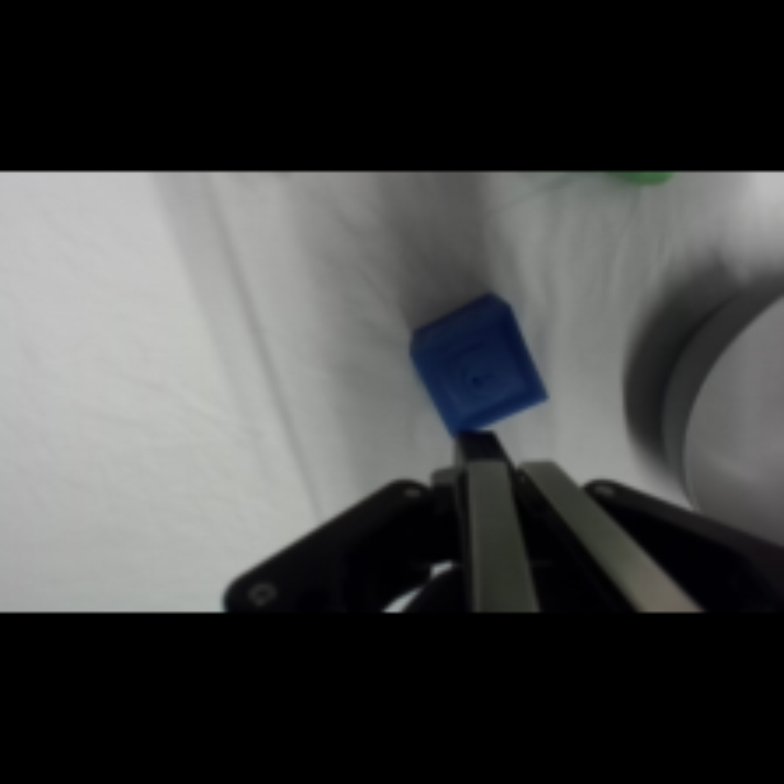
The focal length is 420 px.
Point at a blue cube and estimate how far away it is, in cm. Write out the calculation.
Location: (474, 362)
Edges: (429, 391), (523, 344)
Apparent span = sqrt((523 - 429)**2 + (391 - 344)**2) = 105 px
Physical span ~ 5.4 cm
Distance = focal length * physical span / apparent span = 420 * 5.4 / 105 = 21.6 cm
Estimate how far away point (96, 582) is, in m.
0.338
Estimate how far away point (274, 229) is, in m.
0.250
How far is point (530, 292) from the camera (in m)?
0.255
